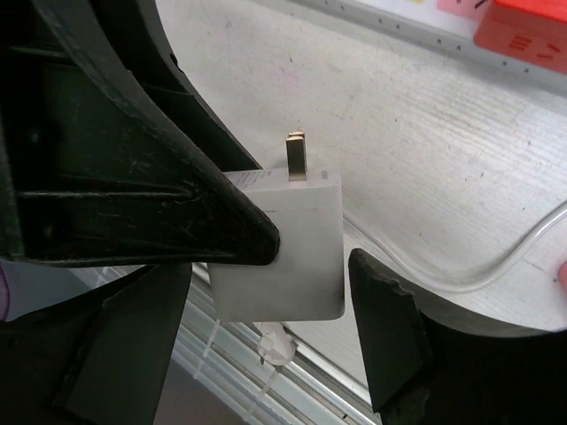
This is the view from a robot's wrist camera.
Q: If this photo were flipped left-to-right, on which side would the red cube at x=524, y=30 appear, left or right?
A: left
Q: Going from the bottom of the image toward the top, which do you get to later: the charger at x=299, y=287 or the red cube at x=524, y=30?
A: the red cube
Q: Counting sideways only, which of the red cube at x=524, y=30 or the charger at x=299, y=287 sits farther from the right side of the frame?
A: the charger
